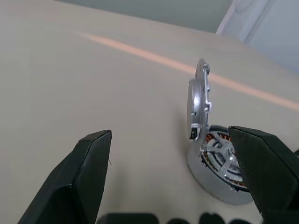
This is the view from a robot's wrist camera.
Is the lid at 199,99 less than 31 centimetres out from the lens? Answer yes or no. Yes.
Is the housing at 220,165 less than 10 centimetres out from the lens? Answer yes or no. No.
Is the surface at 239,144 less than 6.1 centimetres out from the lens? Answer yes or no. No.
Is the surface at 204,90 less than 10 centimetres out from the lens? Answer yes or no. No.
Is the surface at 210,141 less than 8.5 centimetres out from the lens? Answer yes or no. No.
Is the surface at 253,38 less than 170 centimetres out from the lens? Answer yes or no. Yes.
